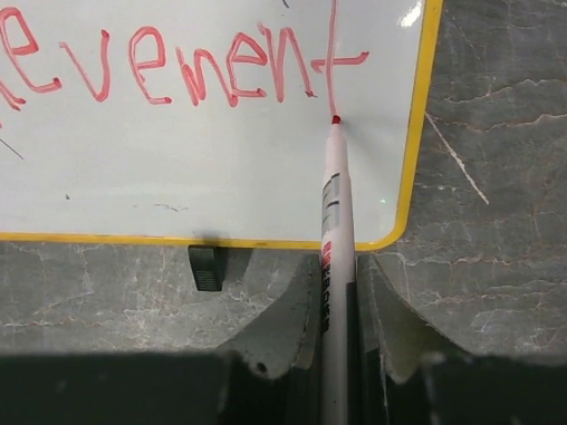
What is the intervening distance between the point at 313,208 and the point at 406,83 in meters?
0.08

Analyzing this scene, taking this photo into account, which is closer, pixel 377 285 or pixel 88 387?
pixel 88 387

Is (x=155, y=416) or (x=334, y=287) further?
(x=334, y=287)

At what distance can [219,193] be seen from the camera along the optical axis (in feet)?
0.75

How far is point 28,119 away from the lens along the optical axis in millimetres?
210

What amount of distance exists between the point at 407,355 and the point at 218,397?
0.04 meters

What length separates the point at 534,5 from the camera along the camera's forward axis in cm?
25.9

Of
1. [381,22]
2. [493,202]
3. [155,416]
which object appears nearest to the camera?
[155,416]

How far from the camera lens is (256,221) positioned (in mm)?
240

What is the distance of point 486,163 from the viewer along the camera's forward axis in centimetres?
26.1

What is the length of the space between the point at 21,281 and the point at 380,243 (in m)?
0.20

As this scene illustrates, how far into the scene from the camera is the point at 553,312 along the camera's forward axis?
0.832ft

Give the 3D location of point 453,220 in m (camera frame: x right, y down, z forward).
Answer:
(0.096, 0.004, 0.262)

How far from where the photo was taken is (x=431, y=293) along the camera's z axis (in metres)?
0.26

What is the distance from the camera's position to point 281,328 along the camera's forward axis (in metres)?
0.09

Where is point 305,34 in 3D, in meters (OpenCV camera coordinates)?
(0.008, -0.061, 0.164)

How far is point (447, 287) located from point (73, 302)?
0.692ft
